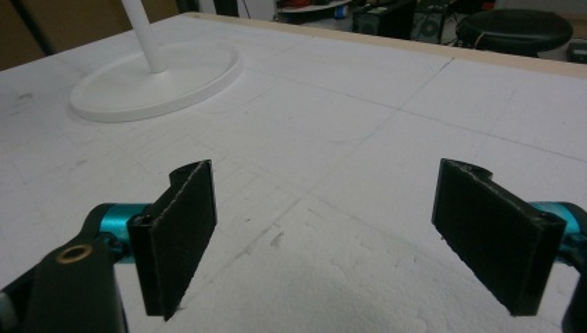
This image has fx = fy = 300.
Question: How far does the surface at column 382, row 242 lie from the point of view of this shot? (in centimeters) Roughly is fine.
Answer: Approximately 16cm

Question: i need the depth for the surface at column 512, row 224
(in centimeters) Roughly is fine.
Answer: Approximately 7cm

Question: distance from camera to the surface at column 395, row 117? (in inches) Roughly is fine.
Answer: Approximately 10in

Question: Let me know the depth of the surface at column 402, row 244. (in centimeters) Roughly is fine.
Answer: Approximately 16cm

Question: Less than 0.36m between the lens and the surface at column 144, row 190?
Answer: Yes

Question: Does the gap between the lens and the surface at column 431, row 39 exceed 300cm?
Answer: No

